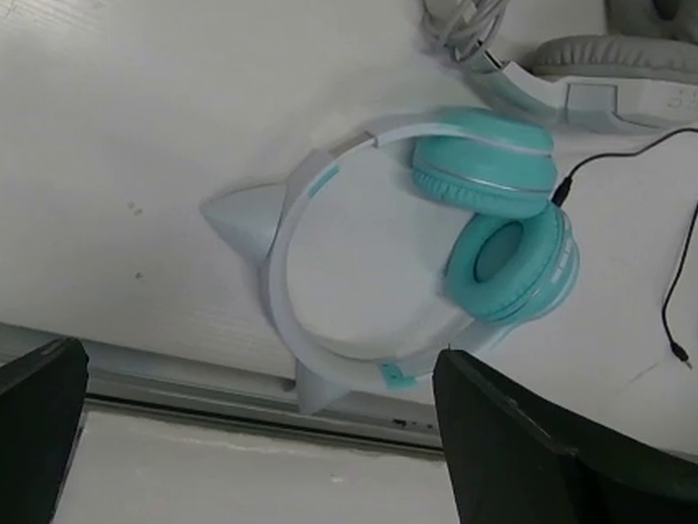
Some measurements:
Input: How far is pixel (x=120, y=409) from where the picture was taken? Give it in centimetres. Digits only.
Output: 38.4
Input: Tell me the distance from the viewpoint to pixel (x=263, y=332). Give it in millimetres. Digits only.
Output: 417
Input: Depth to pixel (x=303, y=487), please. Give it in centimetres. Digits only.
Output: 46.4
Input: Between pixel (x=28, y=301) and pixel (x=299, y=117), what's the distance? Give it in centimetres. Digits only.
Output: 18.8
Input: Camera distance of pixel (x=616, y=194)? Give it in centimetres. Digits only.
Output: 51.8
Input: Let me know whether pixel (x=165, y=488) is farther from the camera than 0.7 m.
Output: no
